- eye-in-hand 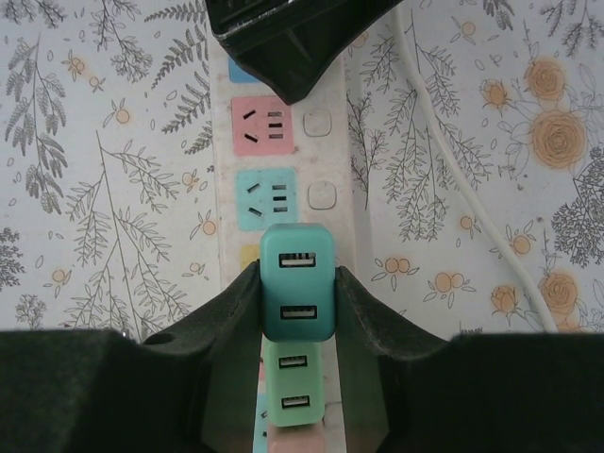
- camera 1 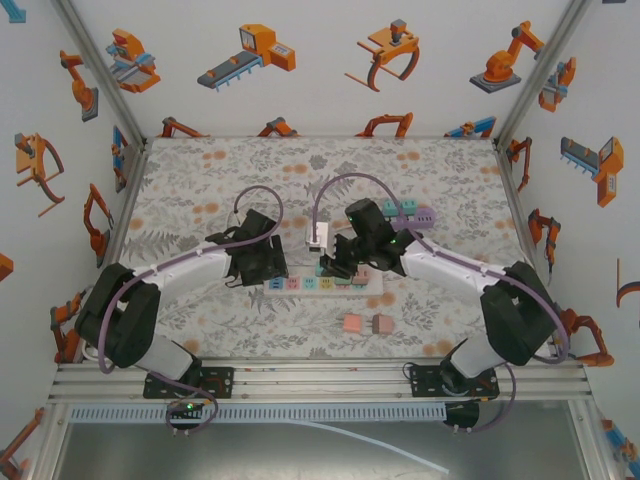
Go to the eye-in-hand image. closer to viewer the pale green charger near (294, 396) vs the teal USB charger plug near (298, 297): teal USB charger plug
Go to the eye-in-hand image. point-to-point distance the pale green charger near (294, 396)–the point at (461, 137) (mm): 195
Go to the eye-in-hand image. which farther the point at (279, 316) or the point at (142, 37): point at (142, 37)
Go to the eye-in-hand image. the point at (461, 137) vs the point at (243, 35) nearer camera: point at (243, 35)
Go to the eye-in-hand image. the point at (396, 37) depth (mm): 243
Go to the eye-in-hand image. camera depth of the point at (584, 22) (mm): 258
